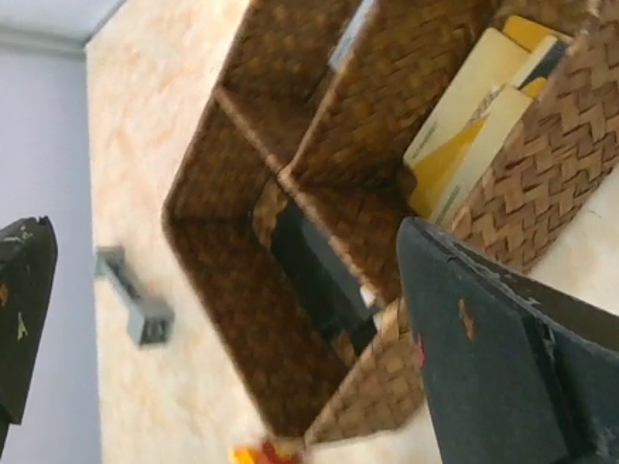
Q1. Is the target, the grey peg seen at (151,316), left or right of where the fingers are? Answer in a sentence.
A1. It's left for the grey peg seen at (151,316).

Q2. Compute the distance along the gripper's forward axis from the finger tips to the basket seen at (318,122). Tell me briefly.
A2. Still 123 mm.

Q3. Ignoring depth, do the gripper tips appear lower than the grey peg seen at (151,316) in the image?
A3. No.

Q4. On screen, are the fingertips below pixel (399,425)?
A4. No.

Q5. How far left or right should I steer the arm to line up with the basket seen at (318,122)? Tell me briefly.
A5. Just about 44 mm to the right.

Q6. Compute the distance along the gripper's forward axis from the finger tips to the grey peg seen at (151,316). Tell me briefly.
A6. 159 mm forward.

